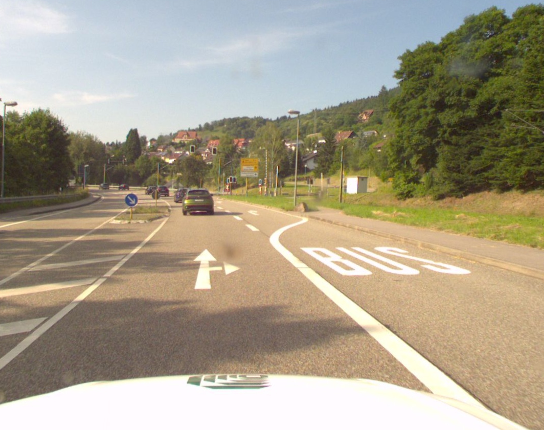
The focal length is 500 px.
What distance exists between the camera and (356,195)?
7172 cm

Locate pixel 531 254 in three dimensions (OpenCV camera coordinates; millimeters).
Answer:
(5504, 804, 11382)

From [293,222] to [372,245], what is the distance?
9.12 metres

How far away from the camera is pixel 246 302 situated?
691 centimetres

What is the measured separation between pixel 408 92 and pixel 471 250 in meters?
49.1

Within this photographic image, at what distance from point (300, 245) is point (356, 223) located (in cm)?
733

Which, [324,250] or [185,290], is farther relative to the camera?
[324,250]

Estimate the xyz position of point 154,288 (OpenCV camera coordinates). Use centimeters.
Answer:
(-192, 115, 785)

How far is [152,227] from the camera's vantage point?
19825 mm

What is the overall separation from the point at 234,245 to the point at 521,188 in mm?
39570

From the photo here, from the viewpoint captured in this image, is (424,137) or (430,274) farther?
(424,137)

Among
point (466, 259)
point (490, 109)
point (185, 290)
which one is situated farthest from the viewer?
point (490, 109)

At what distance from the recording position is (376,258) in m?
11.2

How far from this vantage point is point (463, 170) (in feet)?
166

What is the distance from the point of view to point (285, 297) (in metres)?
7.21

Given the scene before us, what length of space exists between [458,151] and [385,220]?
3344cm

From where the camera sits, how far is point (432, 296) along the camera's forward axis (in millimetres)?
7412

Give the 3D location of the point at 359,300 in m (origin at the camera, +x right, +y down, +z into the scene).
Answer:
(1.15, 1.15, 7.03)

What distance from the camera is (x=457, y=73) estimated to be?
50043mm

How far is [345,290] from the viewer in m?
7.78

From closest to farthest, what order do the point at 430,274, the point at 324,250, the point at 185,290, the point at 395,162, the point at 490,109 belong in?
the point at 185,290, the point at 430,274, the point at 324,250, the point at 490,109, the point at 395,162

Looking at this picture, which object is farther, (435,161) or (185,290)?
(435,161)

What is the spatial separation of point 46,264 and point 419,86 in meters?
52.6
